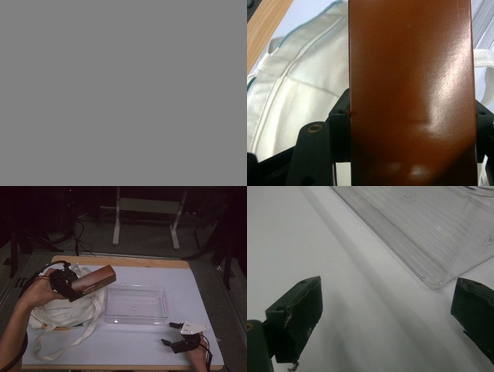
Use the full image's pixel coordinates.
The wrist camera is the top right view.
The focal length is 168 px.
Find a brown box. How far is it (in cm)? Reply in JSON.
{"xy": [410, 89], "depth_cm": 7.5}
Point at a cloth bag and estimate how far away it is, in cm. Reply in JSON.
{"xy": [289, 96], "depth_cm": 22.5}
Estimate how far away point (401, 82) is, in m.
0.075
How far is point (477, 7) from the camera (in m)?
0.274
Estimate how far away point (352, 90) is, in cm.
7.6
